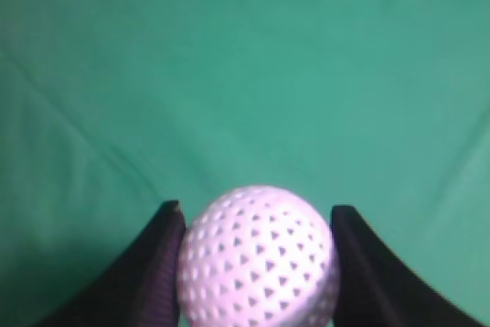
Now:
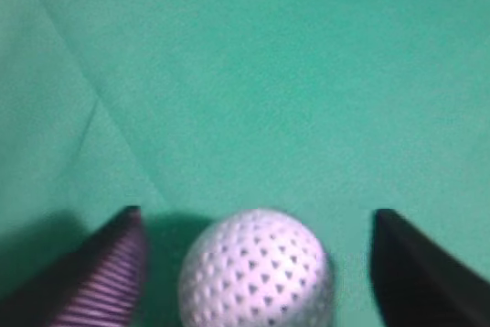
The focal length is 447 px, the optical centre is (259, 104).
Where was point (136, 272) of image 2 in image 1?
on the gripper
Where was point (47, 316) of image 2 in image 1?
on the gripper
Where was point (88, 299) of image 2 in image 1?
on the gripper
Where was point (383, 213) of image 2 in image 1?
on the gripper
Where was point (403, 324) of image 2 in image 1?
on the gripper
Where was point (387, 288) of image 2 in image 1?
on the gripper
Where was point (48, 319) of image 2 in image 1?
on the gripper
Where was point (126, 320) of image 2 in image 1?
on the gripper
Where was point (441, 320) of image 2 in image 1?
on the gripper
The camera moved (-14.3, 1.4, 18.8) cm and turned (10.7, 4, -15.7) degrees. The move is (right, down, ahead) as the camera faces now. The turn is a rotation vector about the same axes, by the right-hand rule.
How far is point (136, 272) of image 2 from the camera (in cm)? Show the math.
In image 1: it moves with the camera, so can't triangulate
Estimated depth ≈ 10.6 cm
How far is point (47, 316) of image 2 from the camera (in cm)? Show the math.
In image 1: it moves with the camera, so can't triangulate
Estimated depth ≈ 6.8 cm
